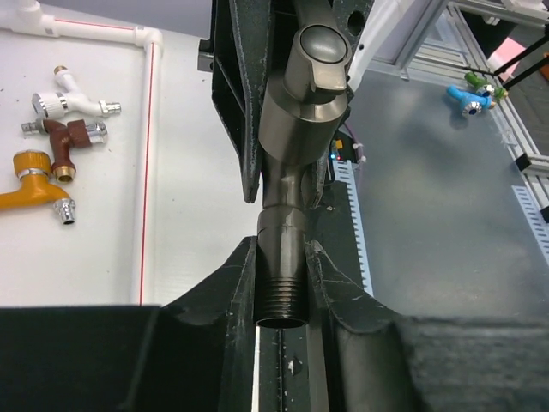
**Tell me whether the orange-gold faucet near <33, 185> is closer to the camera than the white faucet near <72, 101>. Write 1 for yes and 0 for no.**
1

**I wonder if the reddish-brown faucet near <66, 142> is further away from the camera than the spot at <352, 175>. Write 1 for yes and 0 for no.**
0

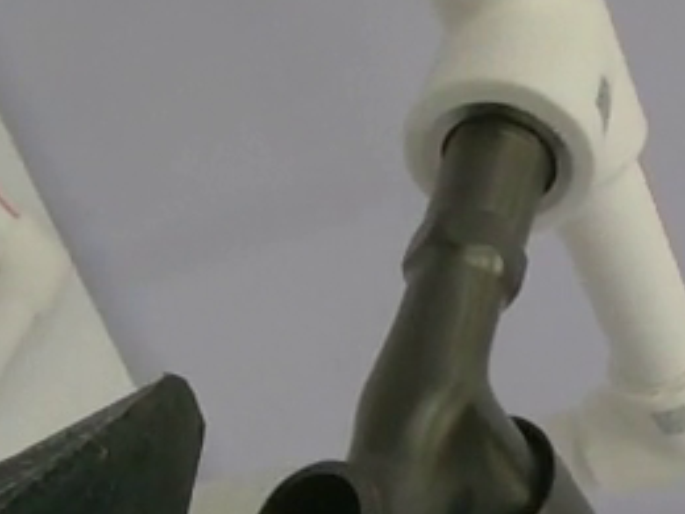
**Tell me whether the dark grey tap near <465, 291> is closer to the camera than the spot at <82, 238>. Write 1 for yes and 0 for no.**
1

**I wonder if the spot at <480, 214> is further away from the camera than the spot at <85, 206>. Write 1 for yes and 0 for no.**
0

